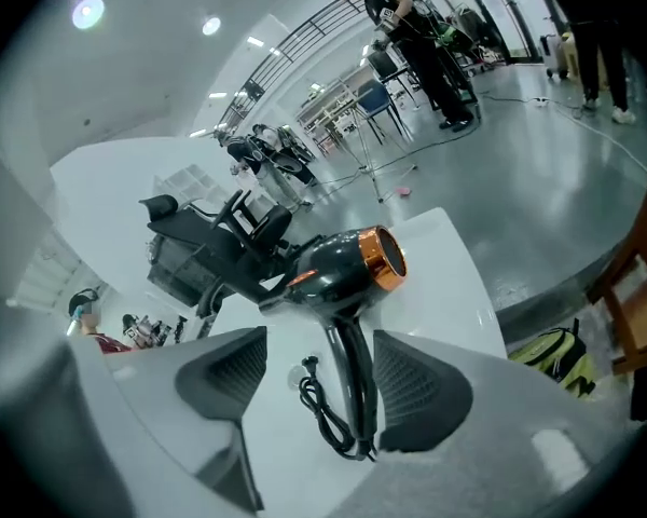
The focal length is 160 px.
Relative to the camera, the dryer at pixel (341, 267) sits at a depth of 0.117m.
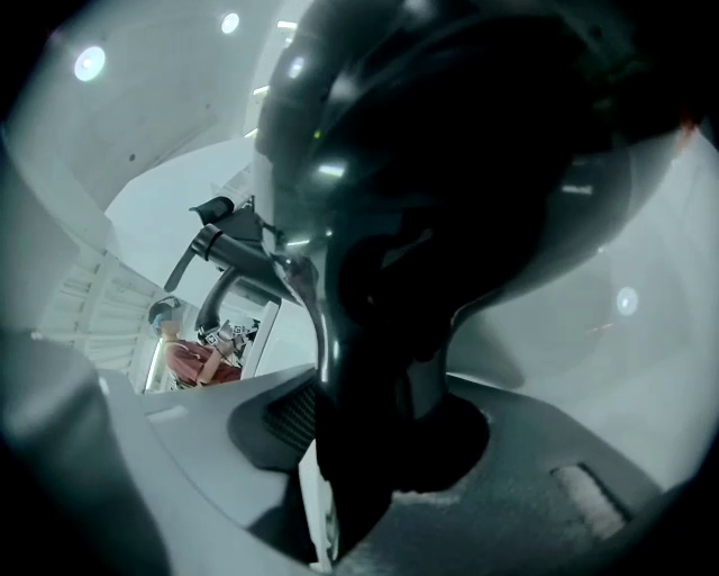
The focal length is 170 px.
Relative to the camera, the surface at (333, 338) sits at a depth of 0.073m.
